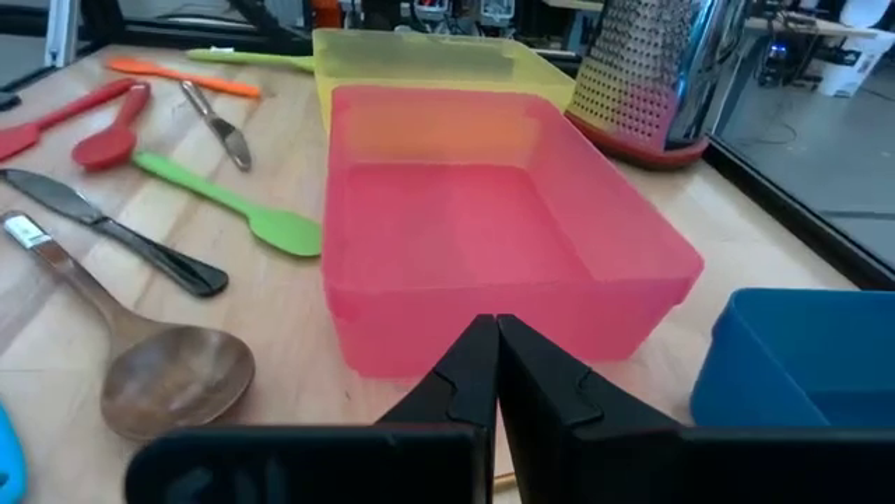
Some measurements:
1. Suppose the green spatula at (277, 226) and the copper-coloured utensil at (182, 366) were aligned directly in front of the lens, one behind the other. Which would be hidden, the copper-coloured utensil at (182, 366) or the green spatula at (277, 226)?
the green spatula
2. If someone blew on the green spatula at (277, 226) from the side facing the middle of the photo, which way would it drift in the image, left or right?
left
